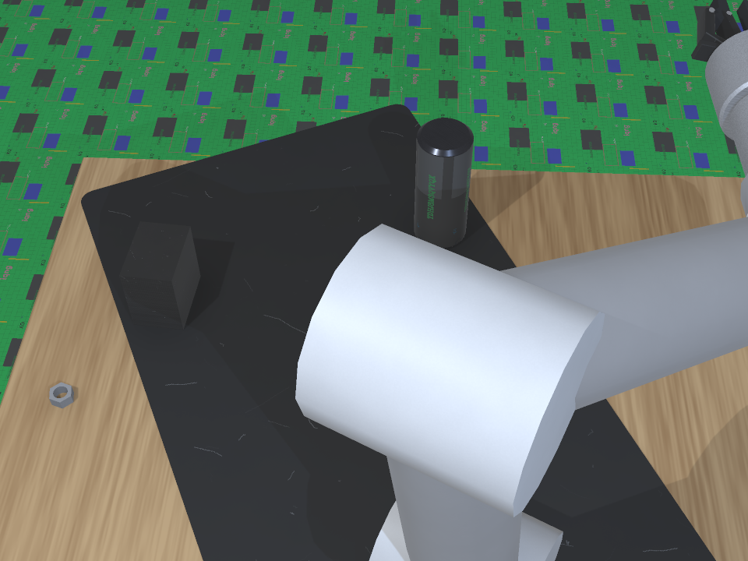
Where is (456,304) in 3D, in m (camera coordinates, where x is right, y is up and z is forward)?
(0.034, -0.010, 0.435)

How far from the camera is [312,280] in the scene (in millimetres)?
1036

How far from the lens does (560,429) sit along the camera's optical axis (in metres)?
0.480

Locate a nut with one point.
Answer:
[59, 390]

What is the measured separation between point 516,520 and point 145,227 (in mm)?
522

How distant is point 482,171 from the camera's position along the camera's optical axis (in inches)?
44.76

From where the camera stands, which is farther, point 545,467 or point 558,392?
point 545,467

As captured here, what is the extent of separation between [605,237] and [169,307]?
44.3cm

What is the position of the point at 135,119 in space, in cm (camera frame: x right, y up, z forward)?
(-56.5, 38.2, 249.5)

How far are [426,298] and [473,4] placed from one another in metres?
2.469

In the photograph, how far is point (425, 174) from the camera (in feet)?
3.242

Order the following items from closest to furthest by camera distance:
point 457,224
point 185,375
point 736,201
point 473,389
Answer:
point 473,389 < point 185,375 < point 457,224 < point 736,201

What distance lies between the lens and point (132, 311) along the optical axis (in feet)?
3.235

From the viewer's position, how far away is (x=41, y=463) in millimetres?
909

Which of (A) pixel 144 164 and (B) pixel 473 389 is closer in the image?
(B) pixel 473 389

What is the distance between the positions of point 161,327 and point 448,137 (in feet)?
1.066

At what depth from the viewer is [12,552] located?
855mm

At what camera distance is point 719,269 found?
0.559 meters
